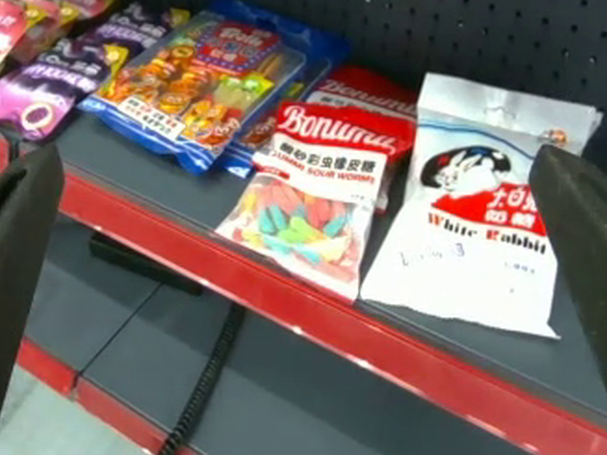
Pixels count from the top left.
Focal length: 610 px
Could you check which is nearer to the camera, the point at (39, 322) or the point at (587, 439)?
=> point at (587, 439)
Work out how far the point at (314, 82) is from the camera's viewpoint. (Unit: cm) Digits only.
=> 63.3
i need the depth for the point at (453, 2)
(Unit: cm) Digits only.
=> 58.7
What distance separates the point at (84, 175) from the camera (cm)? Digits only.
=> 54.6
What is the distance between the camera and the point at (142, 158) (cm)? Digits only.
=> 55.9
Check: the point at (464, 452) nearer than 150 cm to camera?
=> yes
